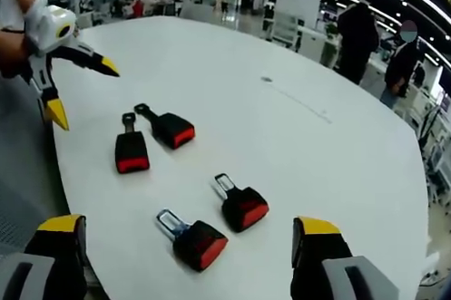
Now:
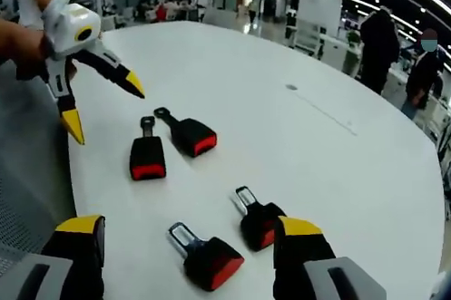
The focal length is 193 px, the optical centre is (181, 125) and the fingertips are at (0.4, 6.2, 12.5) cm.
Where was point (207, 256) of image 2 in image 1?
[193, 238]
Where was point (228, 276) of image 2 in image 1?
[215, 256]
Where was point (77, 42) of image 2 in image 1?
[57, 39]
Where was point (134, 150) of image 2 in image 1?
[118, 145]
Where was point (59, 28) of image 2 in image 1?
[41, 28]
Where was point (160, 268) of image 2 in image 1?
[150, 252]
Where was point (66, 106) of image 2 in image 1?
[50, 97]
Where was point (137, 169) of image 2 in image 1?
[122, 163]
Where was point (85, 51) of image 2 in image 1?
[63, 46]
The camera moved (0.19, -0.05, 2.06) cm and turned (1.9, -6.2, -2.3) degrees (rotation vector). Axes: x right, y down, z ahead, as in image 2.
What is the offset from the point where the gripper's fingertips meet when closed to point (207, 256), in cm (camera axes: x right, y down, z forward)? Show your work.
Same point in image 1: (193, 238)
Lens distortion: too large to triangulate
Depth ≈ 16.1 cm
Right of the camera ≈ 2.6 cm
Down from the camera ≈ 13.2 cm
From the fingertips = (right, down, depth) - fingertips = (2.6, 13.2, 16.1) - (0.4, 6.2, 12.5) = (2.2, 7.0, 3.6) cm
Between the fingers? no
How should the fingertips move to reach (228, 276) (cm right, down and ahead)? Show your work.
Same point in image 1: (215, 256)
Lens distortion: too large to triangulate
Depth ≈ 14.9 cm
Right of the camera ≈ 4.8 cm
Down from the camera ≈ 15.6 cm
From the fingertips = (right, down, depth) - fingertips = (4.8, 15.6, 14.9) - (0.4, 6.2, 12.5) = (4.4, 9.4, 2.4) cm
Between the fingers? no
